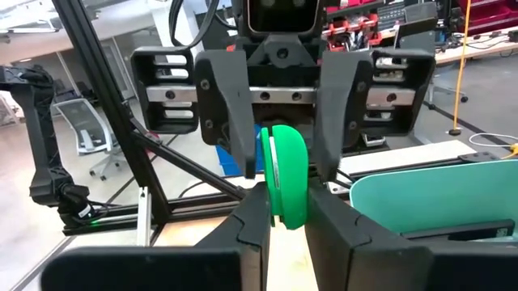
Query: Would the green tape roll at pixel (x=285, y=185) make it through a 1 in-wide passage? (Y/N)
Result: Y
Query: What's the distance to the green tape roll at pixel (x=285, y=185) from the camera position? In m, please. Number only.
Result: 0.092
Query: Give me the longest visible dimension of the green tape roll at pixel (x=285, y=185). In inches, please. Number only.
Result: 1.5
